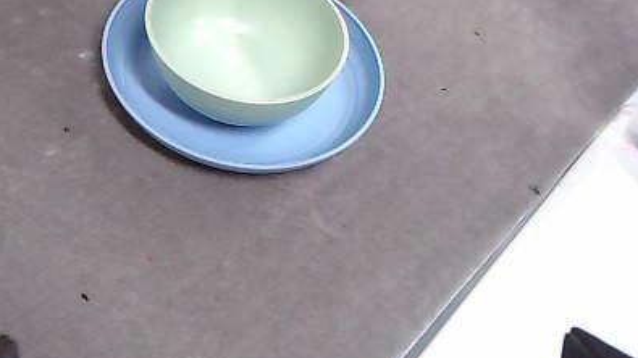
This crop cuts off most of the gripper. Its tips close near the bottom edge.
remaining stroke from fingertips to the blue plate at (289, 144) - 14.7 in
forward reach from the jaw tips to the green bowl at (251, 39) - 17.4 in
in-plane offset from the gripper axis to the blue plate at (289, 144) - 0.1 in left and 3.3 in down
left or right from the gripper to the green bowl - left
